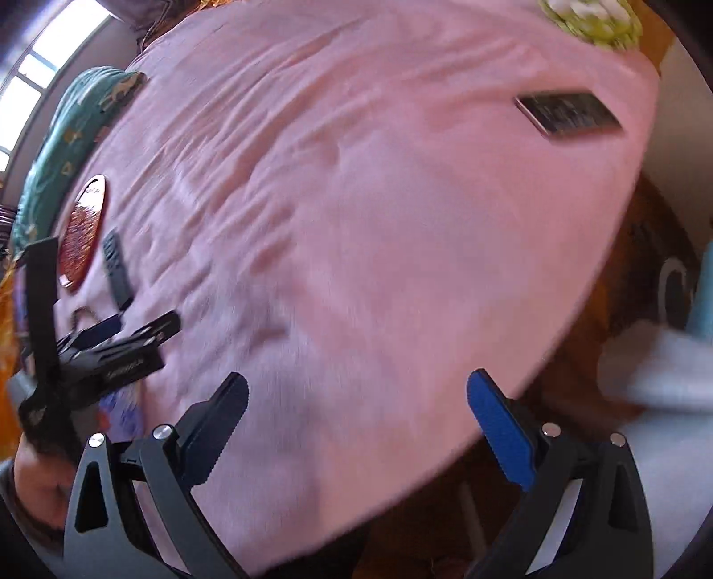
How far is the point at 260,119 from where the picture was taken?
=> 279 millimeters
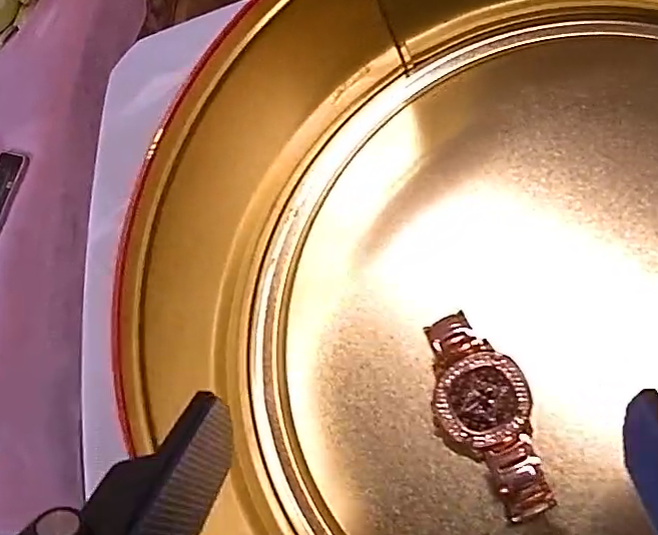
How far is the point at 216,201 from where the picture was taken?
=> 203 millimeters
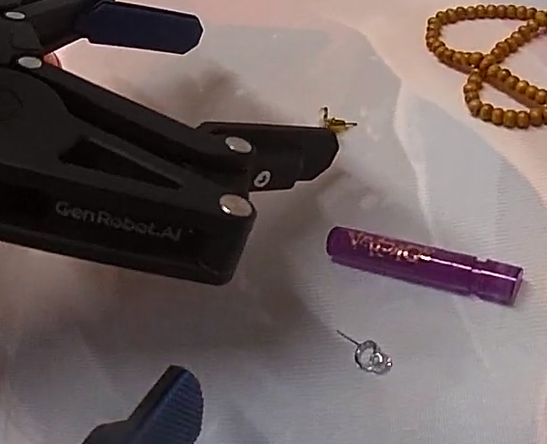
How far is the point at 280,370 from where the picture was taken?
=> 153 millimeters
